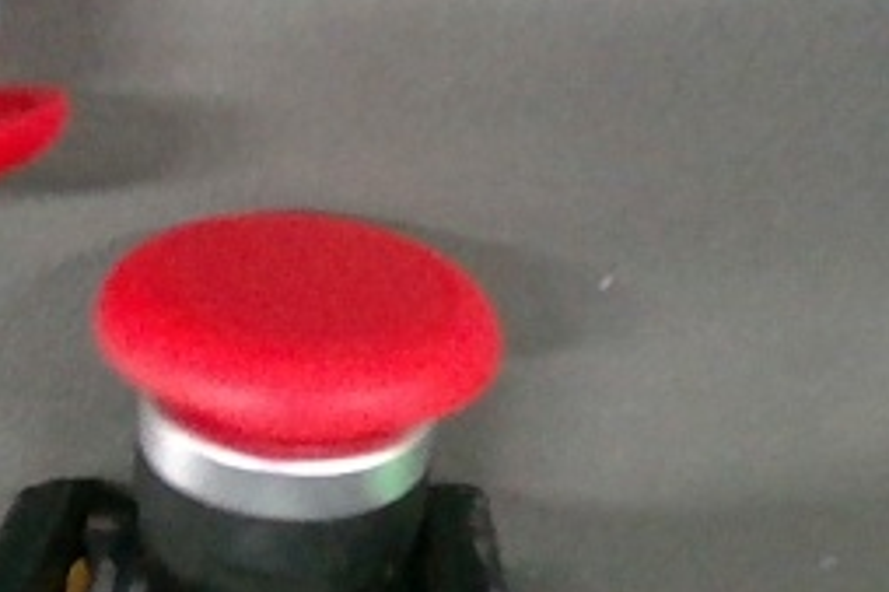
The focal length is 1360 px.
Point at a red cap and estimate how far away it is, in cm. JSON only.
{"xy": [278, 331], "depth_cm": 12.5}
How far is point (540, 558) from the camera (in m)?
0.16
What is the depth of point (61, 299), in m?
0.15
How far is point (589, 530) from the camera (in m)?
0.16
